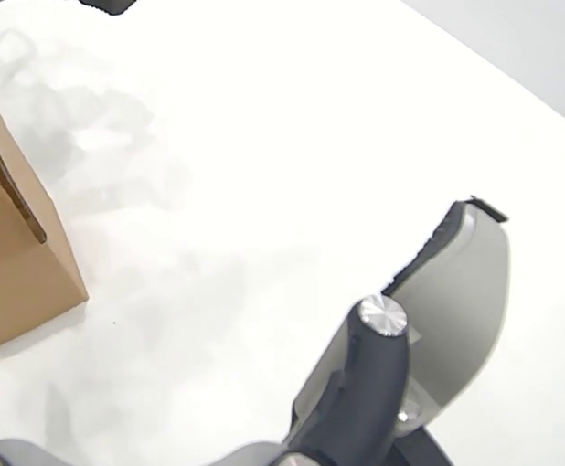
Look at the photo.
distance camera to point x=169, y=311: 250 mm
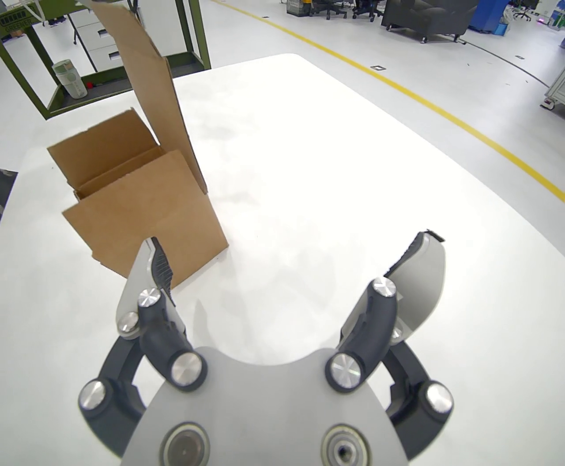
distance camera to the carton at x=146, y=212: 146 mm
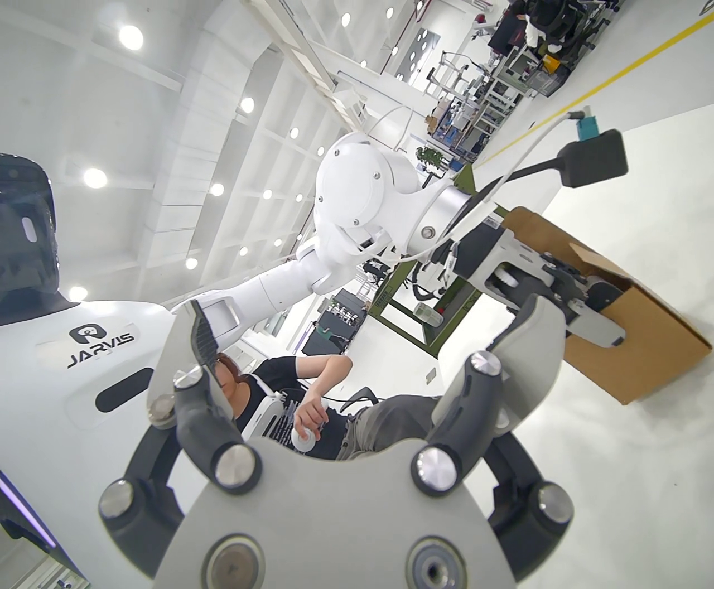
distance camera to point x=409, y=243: 242 mm
